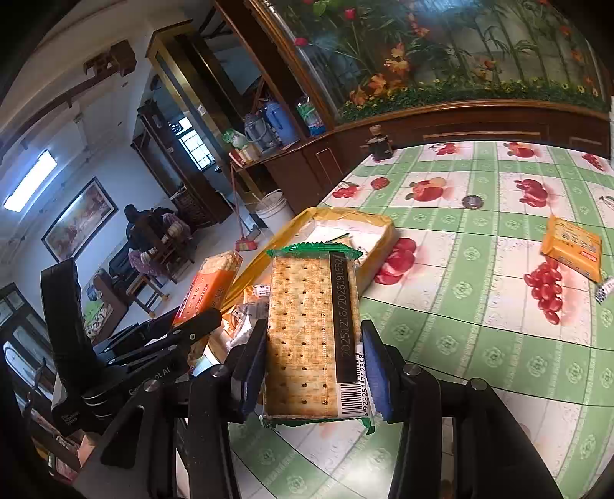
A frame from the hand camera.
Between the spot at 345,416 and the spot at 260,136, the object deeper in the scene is the spot at 260,136.
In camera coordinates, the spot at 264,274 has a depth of 40.4 cm.
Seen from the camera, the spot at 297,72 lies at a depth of 110.3 cm.
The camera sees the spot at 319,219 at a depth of 43.4 cm.
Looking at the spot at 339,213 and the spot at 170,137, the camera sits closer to the spot at 339,213.
